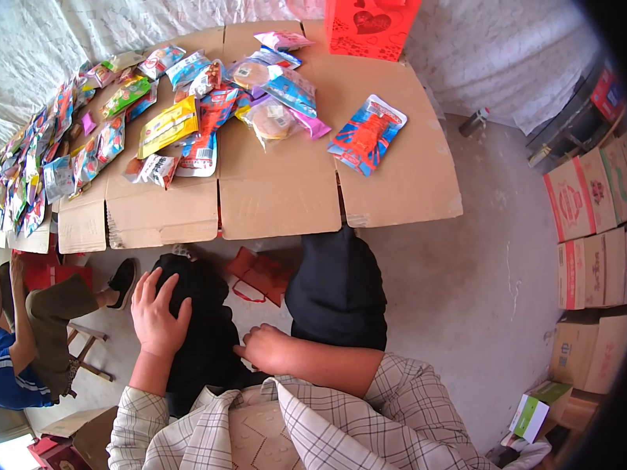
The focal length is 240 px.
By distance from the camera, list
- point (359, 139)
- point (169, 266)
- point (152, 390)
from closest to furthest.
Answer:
point (152, 390)
point (169, 266)
point (359, 139)

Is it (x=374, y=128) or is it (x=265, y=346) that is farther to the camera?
(x=374, y=128)

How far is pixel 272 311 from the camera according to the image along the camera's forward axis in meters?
0.841

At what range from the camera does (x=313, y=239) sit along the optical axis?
17.84 inches

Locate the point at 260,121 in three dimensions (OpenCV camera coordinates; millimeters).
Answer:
(-95, -215, 412)

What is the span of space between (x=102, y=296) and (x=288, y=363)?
32.62 inches

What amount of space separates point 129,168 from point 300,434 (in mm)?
528

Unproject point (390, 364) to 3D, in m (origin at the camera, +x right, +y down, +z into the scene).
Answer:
(0.133, 0.212, 0.343)

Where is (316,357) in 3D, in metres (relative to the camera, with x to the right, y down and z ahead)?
(0.010, 0.191, 0.342)

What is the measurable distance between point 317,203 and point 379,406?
38.3cm

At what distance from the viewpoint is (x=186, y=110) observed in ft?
1.286

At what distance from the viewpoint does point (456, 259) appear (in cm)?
91.3

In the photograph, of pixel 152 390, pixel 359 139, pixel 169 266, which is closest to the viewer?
pixel 152 390

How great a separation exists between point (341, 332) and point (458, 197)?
0.373m

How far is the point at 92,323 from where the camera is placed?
2.446 feet

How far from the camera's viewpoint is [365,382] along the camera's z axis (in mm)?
325

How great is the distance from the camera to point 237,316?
2.734 feet

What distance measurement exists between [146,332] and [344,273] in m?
0.346

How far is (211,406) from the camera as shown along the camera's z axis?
8.89 inches

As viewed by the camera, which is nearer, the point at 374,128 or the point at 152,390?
the point at 152,390

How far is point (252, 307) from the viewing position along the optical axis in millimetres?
840

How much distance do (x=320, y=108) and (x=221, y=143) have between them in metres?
0.219
